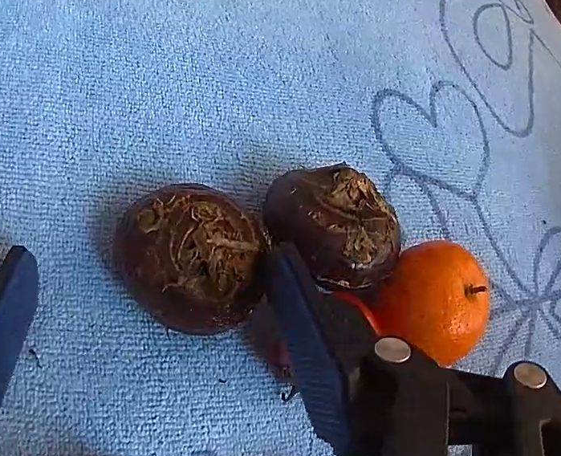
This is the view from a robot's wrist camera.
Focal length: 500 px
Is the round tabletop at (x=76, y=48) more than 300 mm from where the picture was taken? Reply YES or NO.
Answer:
NO
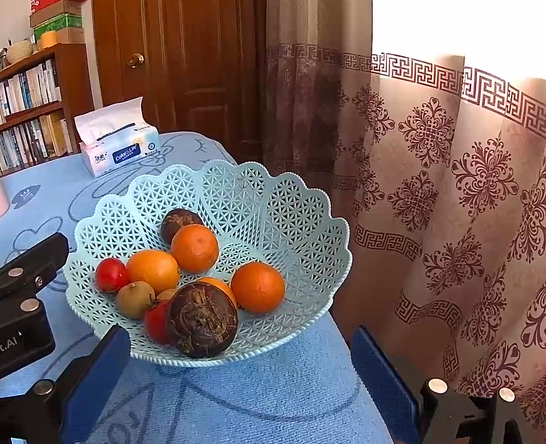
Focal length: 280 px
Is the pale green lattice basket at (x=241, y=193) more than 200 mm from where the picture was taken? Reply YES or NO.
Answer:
YES
